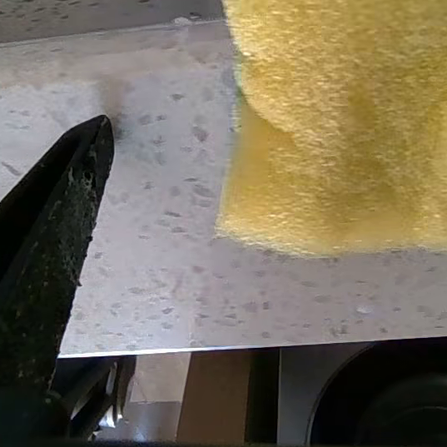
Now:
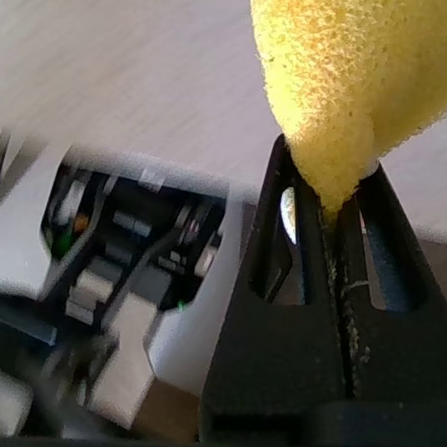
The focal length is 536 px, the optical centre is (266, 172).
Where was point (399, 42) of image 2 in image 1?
moved
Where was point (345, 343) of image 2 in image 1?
on the gripper
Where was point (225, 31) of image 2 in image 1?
out of view
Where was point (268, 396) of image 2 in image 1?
on the gripper
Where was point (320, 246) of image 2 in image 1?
on the gripper
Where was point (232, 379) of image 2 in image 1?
on the gripper
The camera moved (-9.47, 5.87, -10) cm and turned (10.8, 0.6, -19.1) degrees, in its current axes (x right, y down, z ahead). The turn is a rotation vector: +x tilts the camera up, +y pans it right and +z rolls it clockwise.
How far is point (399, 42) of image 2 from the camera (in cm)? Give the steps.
Match in image 1: it moved, so can't triangulate
Depth ≈ 8.7 cm
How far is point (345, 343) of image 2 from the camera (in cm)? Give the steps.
Match in image 1: it moves with the camera, so can't triangulate
Depth ≈ 7.9 cm
